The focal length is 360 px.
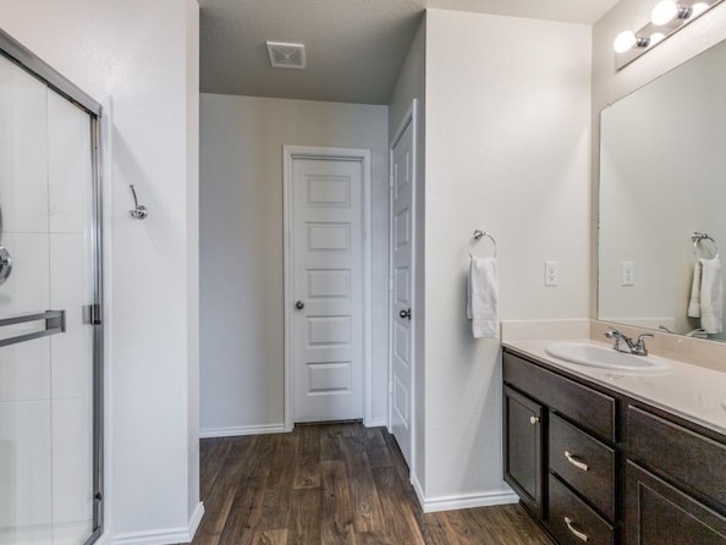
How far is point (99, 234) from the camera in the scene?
1.51m

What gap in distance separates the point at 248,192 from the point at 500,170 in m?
1.69

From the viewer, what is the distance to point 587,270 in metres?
1.86

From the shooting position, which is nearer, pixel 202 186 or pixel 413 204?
pixel 413 204

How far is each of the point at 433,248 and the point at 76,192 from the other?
1.55m

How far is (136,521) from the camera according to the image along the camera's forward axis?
60.2 inches

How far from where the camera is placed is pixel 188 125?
5.33 feet

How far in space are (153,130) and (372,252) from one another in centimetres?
158

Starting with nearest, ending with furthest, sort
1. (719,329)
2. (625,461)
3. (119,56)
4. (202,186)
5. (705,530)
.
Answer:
(705,530) < (625,461) < (719,329) < (119,56) < (202,186)

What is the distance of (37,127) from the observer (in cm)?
141

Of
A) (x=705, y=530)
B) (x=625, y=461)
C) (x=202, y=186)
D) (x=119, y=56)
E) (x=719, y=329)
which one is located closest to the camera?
(x=705, y=530)

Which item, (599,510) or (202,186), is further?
(202,186)

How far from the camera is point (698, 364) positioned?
135 cm

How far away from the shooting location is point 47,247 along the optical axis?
4.65 feet

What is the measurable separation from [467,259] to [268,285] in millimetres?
1463

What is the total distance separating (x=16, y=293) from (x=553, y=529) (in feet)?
7.33

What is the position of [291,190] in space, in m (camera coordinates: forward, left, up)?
(2.65, 0.52, 0.60)

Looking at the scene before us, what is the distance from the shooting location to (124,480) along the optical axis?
5.00 feet

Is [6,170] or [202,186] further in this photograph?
[202,186]

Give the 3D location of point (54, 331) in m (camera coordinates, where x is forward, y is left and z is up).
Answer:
(1.39, 1.19, -0.23)

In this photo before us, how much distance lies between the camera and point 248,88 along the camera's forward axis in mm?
2485

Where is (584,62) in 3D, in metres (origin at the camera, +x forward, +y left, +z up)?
(1.89, -1.14, 1.07)

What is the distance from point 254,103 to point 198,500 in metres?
2.47
